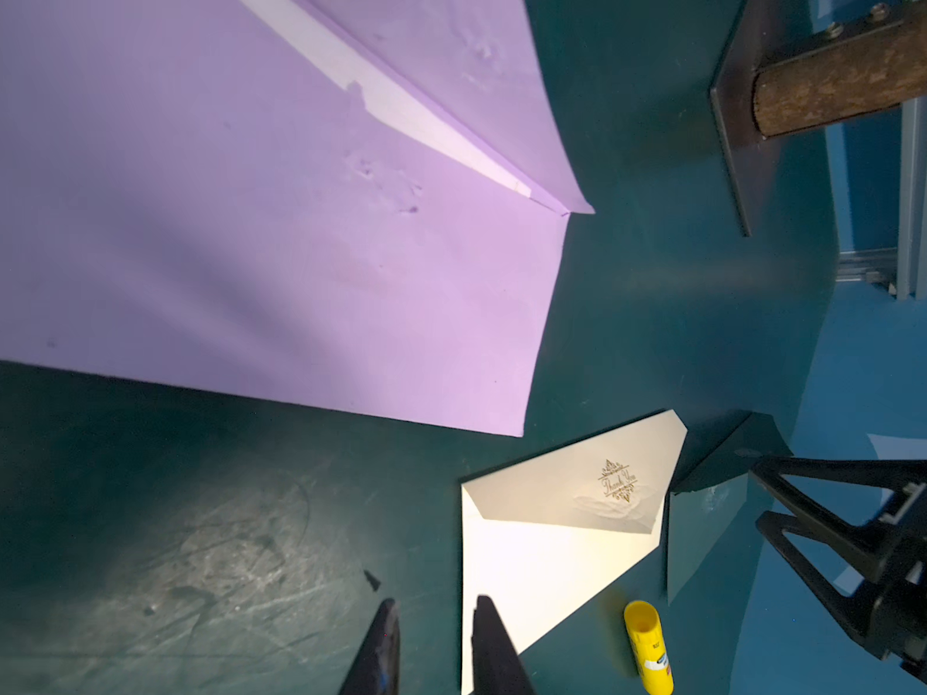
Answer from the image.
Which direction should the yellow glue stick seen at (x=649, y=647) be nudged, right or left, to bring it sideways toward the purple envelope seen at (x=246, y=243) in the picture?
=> left
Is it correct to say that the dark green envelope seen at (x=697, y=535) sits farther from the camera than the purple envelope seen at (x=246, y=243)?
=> yes
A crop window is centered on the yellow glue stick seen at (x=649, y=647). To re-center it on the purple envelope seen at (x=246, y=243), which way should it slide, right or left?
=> left
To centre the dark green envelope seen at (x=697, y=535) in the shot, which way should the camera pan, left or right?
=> right
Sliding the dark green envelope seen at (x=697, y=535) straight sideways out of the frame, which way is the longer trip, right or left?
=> left
